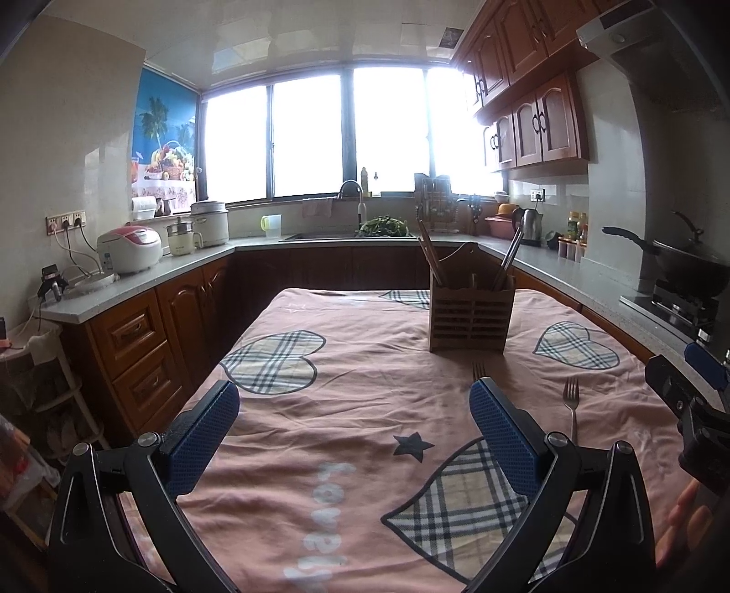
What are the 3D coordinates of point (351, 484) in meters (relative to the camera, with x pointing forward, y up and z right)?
(0.226, -0.175, 0.001)

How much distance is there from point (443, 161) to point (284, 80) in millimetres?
1528

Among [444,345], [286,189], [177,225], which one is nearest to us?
[444,345]

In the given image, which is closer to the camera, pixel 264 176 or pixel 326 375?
pixel 326 375

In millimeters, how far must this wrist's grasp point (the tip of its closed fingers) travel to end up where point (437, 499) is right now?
183

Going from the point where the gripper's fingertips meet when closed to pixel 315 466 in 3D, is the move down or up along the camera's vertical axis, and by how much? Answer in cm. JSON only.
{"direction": "down", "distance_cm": 13.3}

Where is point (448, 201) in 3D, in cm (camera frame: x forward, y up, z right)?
(173.6, 65.5, 65.4)

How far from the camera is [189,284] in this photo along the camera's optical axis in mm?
1151

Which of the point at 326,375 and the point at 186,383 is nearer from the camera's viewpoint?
the point at 326,375

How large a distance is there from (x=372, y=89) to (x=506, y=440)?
2.507 metres

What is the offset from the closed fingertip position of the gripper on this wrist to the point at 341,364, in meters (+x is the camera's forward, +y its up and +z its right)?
(0.302, -0.067, -0.015)

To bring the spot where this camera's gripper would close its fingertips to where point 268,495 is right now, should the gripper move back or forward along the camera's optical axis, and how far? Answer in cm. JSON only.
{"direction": "forward", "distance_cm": 7.7}

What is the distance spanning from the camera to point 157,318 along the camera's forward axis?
928mm

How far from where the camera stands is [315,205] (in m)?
1.972

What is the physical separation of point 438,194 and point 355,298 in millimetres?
1337

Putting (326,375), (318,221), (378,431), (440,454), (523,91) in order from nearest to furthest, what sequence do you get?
(440,454)
(378,431)
(326,375)
(523,91)
(318,221)

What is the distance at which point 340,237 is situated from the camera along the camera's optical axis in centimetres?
169.0

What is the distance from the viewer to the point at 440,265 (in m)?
0.454

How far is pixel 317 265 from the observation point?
61.50 inches

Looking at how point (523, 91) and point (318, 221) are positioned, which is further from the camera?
point (318, 221)

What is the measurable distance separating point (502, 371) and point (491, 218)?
1.676 metres

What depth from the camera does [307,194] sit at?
84.31 inches

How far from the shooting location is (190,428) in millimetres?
72

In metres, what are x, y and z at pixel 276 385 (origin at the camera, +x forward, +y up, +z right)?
(0.375, -0.122, -0.106)

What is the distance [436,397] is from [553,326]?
377 mm

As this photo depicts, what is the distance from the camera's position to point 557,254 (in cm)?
114.7

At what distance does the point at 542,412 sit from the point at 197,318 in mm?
1357
